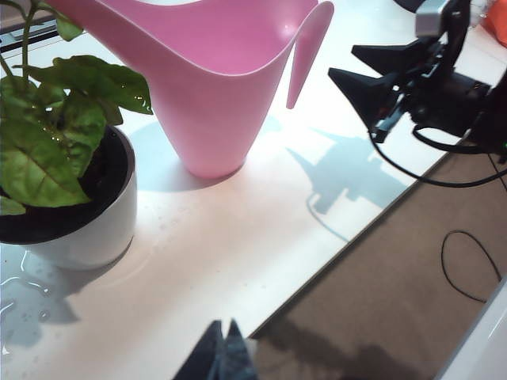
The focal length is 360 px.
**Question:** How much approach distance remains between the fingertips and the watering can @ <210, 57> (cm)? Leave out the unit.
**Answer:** 36.7

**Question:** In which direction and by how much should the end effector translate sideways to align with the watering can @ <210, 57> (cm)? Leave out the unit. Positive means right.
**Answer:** -5.1

